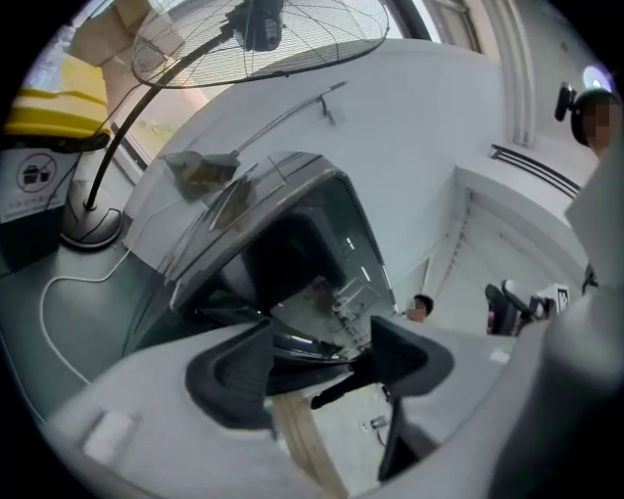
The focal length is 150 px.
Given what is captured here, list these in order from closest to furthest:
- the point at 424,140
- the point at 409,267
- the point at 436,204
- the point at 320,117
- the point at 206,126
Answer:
the point at 206,126 < the point at 320,117 < the point at 424,140 < the point at 436,204 < the point at 409,267

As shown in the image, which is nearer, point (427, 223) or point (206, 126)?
point (206, 126)

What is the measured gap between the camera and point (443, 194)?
3.803 feet

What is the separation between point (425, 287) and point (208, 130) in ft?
11.644

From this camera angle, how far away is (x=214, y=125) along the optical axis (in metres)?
0.446

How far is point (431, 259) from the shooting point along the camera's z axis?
6.435 feet

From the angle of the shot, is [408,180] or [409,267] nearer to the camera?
[408,180]

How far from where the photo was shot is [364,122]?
2.055 feet

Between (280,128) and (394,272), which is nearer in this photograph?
(280,128)

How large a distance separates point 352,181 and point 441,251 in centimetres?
217.7

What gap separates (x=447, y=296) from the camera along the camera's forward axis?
194.0cm

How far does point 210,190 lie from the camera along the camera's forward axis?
51.2cm

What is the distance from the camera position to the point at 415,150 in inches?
31.29

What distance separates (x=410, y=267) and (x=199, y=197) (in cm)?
231.0

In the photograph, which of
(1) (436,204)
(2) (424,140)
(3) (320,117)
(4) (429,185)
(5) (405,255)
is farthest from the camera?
(5) (405,255)

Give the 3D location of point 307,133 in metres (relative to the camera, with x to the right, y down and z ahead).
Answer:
(-0.027, -0.564, 0.606)

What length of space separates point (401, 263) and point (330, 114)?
1.722 meters

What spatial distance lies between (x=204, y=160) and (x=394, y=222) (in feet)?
4.365

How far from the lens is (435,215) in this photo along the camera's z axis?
4.345 ft

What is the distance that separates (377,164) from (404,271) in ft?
5.239

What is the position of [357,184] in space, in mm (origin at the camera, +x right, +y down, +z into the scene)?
(280, -408, 852)

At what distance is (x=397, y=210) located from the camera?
1092 millimetres

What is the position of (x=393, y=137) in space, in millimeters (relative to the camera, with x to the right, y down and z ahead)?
(501, -699, 709)
